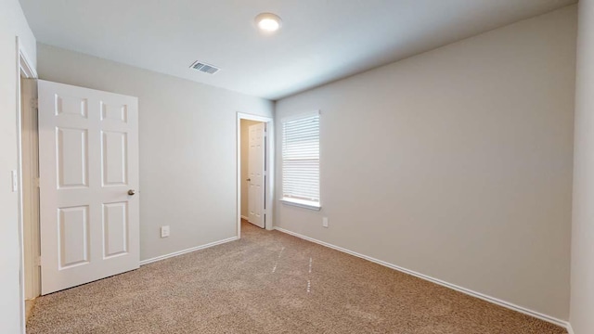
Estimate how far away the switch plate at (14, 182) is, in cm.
155.5
